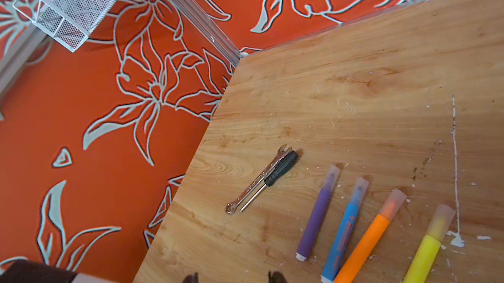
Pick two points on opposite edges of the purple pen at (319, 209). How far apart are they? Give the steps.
Physical size: about 13.5 cm
Endpoints: (300, 260), (337, 166)
Size in the image = sqrt((337 - 300)^2 + (260 - 166)^2) = 101 px
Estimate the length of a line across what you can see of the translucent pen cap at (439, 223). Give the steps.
Physical size: about 3.5 cm
Endpoints: (433, 237), (448, 205)
Size in the image = sqrt((448 - 433)^2 + (237 - 205)^2) = 35 px
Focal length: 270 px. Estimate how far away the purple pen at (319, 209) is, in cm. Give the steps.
Distance from the camera = focal length * physical size / size in the image = 270 * 13.5 / 101 = 36.1 cm
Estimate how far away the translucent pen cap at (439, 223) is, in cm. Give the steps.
Distance from the camera = focal length * physical size / size in the image = 270 * 3.5 / 35 = 27.0 cm
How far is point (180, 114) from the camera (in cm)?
75.5
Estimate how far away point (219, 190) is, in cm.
57.1
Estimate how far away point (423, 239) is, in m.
0.29
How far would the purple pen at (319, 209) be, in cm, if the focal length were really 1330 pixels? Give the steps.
Distance from the camera = focal length * physical size / size in the image = 1330 * 13.5 / 101 = 177.8 cm
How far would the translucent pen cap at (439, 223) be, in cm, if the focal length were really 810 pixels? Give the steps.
Distance from the camera = focal length * physical size / size in the image = 810 * 3.5 / 35 = 81.0 cm
